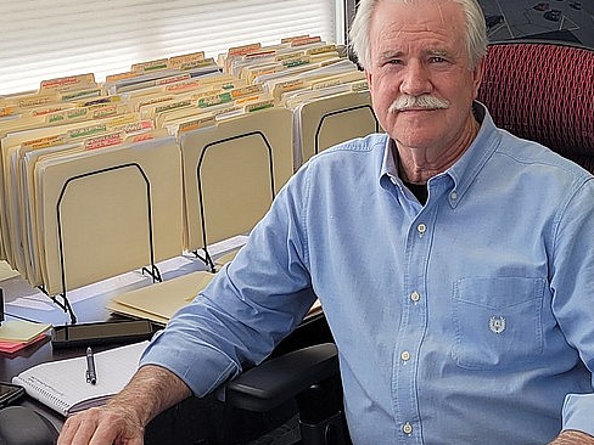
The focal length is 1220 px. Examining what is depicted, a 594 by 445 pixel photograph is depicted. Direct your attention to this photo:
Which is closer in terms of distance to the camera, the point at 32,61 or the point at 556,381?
the point at 556,381

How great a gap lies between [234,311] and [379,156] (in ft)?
1.15

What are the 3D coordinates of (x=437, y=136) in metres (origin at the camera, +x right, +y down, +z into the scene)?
(0.22, -0.13, 1.91)

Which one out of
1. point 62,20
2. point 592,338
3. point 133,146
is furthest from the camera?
point 62,20

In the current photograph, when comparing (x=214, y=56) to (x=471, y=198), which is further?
(x=214, y=56)

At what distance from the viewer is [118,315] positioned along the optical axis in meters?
2.20

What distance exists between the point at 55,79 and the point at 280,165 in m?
0.52

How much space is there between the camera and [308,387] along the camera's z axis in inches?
79.0

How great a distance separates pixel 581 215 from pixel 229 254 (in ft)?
3.11

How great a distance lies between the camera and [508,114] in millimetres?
2071

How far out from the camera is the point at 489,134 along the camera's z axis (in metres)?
1.94

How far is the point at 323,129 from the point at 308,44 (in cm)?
44

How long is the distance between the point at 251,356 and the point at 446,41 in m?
0.60

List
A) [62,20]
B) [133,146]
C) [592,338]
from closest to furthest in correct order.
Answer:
1. [592,338]
2. [133,146]
3. [62,20]

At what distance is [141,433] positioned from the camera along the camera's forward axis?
67.0 inches

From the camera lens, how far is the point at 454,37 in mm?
1897

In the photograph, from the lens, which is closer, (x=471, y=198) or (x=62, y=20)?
(x=471, y=198)

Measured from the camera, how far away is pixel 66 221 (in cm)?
218

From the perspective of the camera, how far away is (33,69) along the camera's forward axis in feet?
8.73

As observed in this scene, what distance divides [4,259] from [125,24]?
79 centimetres

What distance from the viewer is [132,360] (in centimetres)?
198

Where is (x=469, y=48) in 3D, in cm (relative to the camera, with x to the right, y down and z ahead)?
(27, -27, 192)

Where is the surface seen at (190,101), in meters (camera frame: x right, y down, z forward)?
(-0.22, -0.25, 2.49)
